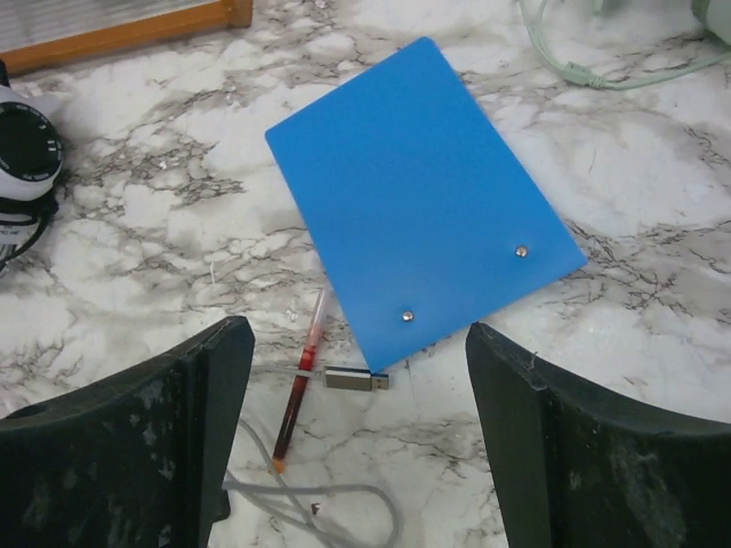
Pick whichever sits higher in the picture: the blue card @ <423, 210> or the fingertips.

the blue card @ <423, 210>

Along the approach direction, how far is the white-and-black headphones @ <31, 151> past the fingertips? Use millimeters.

253

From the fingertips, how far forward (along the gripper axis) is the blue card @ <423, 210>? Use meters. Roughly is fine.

0.17

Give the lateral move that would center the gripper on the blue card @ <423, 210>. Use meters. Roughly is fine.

right 0.05

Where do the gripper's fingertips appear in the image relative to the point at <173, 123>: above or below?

below

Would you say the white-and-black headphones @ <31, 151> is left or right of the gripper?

left

